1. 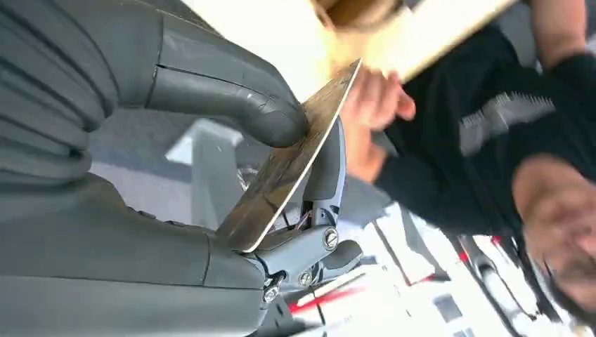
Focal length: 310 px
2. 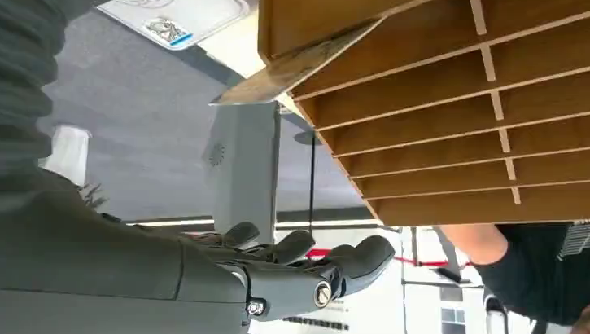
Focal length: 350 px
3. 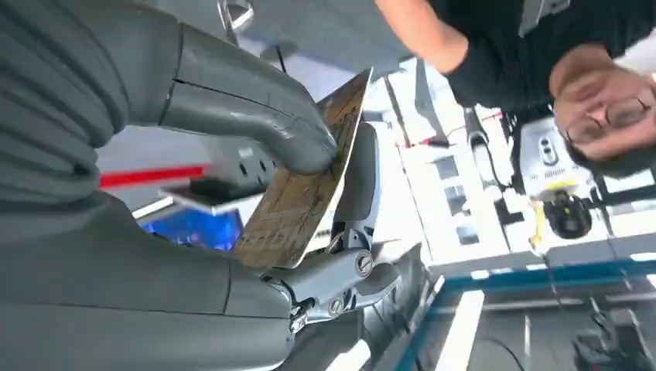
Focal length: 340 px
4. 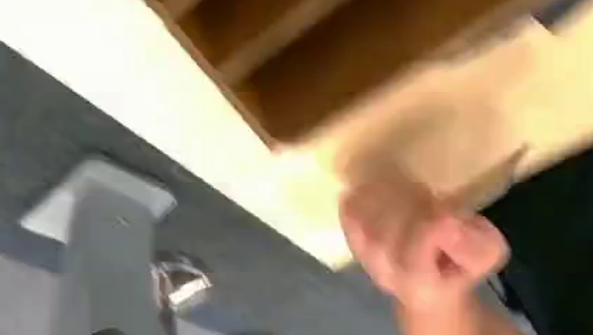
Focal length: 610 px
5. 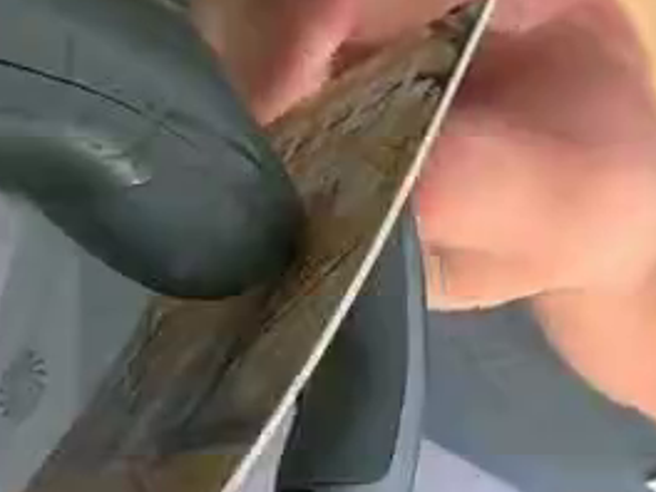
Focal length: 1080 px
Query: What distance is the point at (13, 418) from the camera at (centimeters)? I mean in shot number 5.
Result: 132 cm
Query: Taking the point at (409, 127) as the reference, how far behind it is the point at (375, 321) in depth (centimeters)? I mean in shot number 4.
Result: 213 cm
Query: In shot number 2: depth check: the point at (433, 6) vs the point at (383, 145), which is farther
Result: The point at (383, 145)
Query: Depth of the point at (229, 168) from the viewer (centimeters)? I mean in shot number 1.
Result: 157 cm
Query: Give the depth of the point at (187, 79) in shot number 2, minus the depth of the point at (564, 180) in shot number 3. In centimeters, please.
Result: 51 cm
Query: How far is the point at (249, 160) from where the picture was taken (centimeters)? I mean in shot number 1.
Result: 195 cm
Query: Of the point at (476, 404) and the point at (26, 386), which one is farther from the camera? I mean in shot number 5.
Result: The point at (476, 404)
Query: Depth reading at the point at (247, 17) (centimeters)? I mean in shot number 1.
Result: 38 cm
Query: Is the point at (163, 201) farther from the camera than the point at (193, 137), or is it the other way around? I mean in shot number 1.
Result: The point at (163, 201)
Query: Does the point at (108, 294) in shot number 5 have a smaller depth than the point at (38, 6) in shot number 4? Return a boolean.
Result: False
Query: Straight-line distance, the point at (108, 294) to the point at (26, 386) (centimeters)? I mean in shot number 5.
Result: 16 cm
